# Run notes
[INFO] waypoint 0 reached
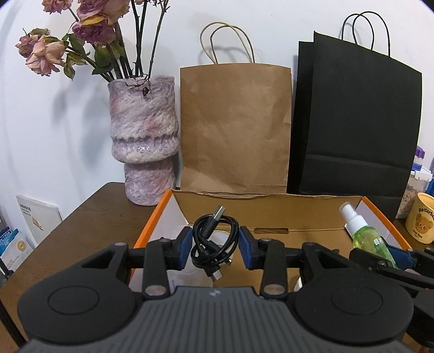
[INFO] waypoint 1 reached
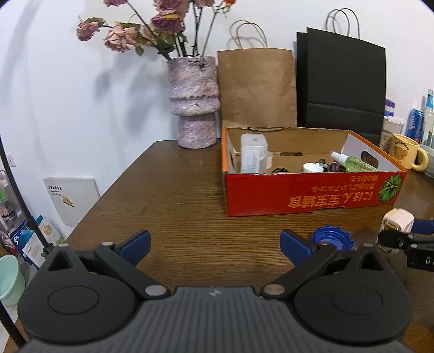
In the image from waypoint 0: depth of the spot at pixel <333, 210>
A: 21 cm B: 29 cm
B
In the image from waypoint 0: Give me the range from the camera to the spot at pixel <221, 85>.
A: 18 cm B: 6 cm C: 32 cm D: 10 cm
C
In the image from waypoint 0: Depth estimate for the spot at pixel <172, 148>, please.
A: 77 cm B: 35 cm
B
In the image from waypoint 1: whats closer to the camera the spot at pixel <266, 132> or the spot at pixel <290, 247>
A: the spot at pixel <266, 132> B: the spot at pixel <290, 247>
B
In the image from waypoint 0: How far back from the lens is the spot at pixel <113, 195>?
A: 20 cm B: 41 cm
B
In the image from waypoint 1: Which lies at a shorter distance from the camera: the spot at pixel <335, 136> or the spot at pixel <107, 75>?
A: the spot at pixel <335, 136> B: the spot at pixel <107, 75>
A
